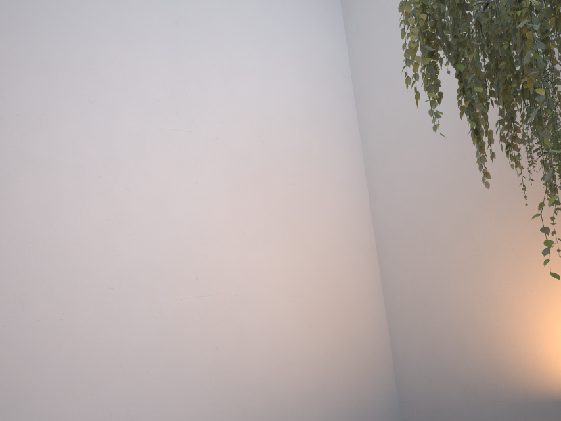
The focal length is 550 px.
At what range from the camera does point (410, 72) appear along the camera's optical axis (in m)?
3.58

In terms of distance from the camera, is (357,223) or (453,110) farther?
(357,223)

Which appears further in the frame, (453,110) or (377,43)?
(377,43)

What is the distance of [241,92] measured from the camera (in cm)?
344

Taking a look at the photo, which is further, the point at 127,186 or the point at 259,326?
the point at 259,326

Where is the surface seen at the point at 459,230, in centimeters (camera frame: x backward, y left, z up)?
(-323, -107, -12)

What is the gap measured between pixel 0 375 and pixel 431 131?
249 cm

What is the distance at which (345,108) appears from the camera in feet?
12.9

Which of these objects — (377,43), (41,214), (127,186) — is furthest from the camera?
(377,43)

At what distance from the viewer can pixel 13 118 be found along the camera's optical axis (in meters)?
2.73

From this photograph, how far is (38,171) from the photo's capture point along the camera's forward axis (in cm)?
273

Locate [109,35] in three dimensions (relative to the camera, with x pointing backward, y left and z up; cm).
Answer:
(-307, 81, 84)

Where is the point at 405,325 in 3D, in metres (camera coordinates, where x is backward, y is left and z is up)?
(-3.56, -0.82, -0.76)

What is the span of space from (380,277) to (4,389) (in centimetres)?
217

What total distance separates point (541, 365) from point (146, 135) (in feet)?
7.89

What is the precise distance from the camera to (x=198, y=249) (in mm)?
3050

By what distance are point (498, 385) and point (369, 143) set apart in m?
1.86

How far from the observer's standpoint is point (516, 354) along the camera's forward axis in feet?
9.44

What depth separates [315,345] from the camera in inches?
131

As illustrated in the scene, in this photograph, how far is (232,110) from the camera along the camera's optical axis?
11.1 feet

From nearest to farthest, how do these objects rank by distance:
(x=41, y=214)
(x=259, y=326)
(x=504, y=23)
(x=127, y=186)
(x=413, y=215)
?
(x=504, y=23) < (x=41, y=214) < (x=127, y=186) < (x=259, y=326) < (x=413, y=215)

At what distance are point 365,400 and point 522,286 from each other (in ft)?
4.15

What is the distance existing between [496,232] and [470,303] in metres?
0.47
